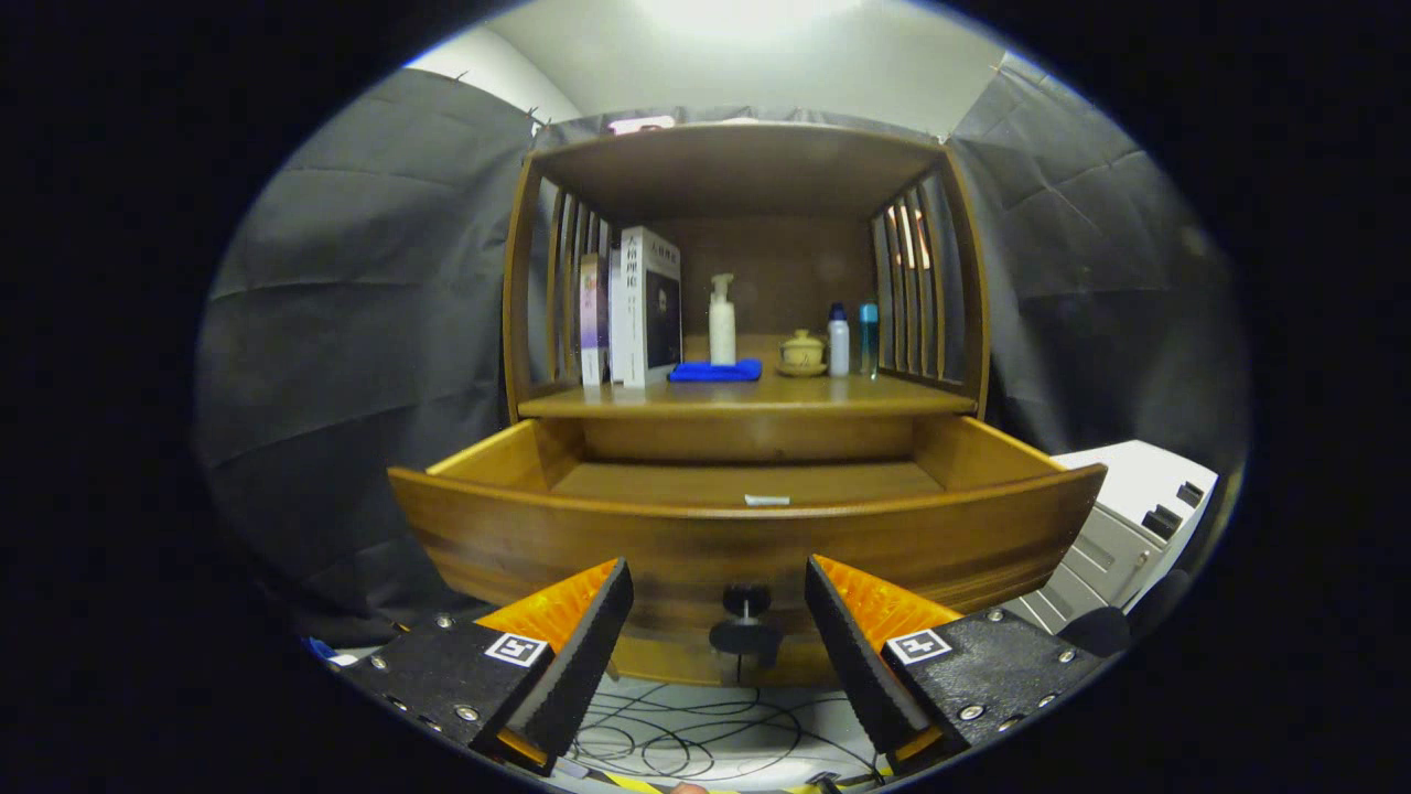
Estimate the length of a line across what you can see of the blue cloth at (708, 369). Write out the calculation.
True size ~ 13.7 cm
Endpoints: (674, 369), (762, 369)
Size in the image = 762 - 674 = 88 px
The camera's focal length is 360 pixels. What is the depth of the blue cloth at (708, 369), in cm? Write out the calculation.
Depth = focal length * true size / size in the image = 360 * 13.7 / 88 = 56.0 cm
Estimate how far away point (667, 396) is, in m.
0.421
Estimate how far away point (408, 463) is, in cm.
68.2
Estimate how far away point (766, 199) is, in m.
0.527
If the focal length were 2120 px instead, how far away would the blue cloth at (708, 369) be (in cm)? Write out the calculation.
Depth = focal length * true size / size in the image = 2120 * 13.7 / 88 = 330.0 cm
